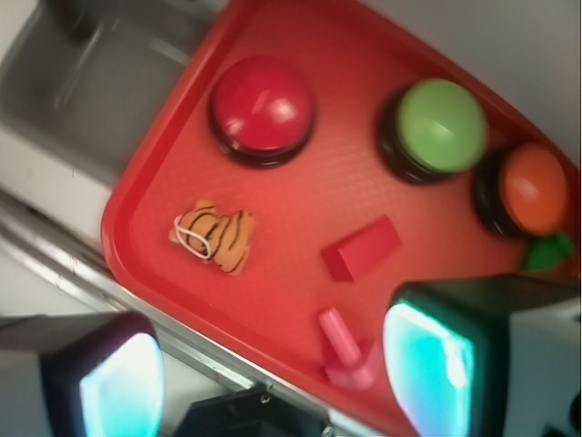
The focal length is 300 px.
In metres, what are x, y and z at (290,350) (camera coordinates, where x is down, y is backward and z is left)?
(0.108, -0.251, -0.012)

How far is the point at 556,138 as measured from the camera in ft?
0.850

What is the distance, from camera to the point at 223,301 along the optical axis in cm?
24.7

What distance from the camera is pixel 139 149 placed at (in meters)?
0.229

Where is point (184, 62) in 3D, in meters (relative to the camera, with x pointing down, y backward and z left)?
(-0.134, -0.245, 0.077)

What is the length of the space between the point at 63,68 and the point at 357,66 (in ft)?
0.829

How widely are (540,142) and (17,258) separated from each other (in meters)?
0.473

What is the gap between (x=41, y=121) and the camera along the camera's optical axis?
0.237 metres

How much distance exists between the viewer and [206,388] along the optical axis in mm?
247

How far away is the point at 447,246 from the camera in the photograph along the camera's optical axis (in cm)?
25.8

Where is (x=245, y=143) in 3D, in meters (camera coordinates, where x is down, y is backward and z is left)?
(-0.060, -0.225, 0.023)

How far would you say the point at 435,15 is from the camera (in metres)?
0.245

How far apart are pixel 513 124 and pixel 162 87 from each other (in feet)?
1.014

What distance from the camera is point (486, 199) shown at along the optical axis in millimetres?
249

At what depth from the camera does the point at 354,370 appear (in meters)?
0.220

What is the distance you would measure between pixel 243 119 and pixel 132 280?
148 millimetres

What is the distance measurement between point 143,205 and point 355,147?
0.599ft

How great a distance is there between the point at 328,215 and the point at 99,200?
190 millimetres
